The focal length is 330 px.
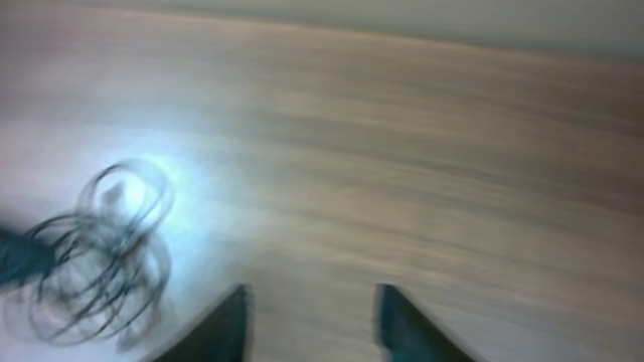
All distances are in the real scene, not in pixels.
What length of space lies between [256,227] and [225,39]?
1.132 feet

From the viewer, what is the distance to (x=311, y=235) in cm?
43.1

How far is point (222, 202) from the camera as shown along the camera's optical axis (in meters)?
0.46

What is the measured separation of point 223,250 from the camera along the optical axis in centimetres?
43.1

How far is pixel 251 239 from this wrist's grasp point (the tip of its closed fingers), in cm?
35.4

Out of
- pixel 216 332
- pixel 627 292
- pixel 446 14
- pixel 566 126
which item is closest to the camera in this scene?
pixel 216 332

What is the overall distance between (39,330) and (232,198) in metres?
0.29

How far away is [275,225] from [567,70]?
499mm

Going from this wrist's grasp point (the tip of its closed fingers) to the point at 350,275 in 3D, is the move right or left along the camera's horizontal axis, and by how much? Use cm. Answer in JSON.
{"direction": "right", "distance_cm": 4.0}

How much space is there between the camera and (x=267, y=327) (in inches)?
15.47

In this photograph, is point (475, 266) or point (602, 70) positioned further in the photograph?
point (602, 70)

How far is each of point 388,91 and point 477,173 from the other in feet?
0.59

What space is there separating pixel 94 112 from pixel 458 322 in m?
0.62

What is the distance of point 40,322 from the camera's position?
414 millimetres

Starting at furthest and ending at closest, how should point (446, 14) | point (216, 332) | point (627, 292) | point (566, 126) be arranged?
point (446, 14), point (566, 126), point (627, 292), point (216, 332)

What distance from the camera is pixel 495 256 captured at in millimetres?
404

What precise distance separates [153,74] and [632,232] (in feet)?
2.40

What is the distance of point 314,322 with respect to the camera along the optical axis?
15.39 inches

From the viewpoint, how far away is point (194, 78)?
54.2 centimetres

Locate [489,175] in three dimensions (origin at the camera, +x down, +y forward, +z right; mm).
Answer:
(-6, 444, 233)

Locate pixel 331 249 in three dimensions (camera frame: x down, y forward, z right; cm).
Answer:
(9.0, 42.2, 1.7)

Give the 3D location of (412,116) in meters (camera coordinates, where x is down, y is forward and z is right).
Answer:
(-0.095, 0.486, 0.139)

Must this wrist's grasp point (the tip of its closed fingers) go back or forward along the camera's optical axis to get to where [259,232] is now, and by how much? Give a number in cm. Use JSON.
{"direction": "forward", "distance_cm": 34.2}

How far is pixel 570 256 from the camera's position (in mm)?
398

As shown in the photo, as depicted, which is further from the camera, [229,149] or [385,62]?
[385,62]

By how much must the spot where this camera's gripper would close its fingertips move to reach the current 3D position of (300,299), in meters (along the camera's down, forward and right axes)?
(0.112, 0.307, -0.022)

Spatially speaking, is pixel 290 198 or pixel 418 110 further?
pixel 418 110
